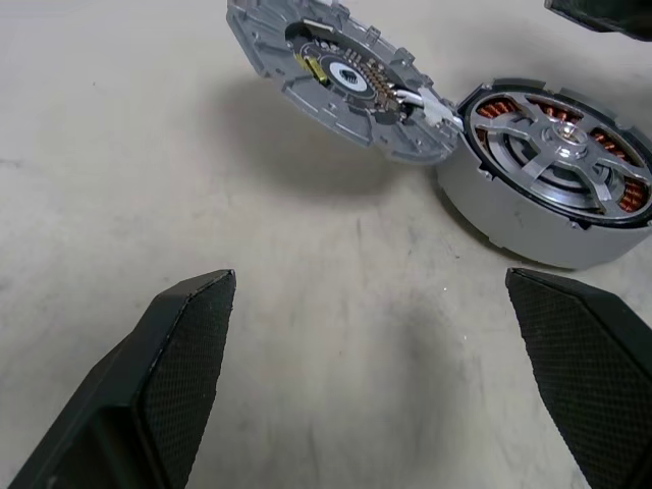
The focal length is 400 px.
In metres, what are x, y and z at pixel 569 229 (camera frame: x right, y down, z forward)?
(0.094, -0.006, 0.151)

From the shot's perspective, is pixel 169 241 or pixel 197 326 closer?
pixel 197 326

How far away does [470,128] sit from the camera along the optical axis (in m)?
0.168

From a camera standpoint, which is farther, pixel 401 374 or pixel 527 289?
pixel 401 374

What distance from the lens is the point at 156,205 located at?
15.2 centimetres

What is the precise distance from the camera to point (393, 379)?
128 mm

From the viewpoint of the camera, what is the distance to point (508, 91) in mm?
193

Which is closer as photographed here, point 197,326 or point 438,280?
point 197,326

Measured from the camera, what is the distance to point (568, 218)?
0.491 ft

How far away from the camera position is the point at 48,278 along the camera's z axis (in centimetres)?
12.8

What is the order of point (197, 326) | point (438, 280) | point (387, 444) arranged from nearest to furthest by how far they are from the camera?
1. point (197, 326)
2. point (387, 444)
3. point (438, 280)

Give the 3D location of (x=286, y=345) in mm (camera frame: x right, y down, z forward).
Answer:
(-12, 32, 129)

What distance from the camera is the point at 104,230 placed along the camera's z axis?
142 mm

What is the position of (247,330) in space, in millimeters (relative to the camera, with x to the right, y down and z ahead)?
(-25, 27, 129)

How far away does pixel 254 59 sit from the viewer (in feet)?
0.435

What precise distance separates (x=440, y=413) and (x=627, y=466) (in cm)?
6.6

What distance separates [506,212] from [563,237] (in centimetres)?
2.4

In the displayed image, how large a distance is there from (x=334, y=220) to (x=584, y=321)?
10.4 centimetres

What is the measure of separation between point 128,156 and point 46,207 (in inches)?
1.48

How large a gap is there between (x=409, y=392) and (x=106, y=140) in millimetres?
157

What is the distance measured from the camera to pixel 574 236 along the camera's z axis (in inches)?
6.01

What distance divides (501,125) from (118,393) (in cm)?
17.4

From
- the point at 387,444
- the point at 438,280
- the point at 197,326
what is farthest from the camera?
the point at 438,280
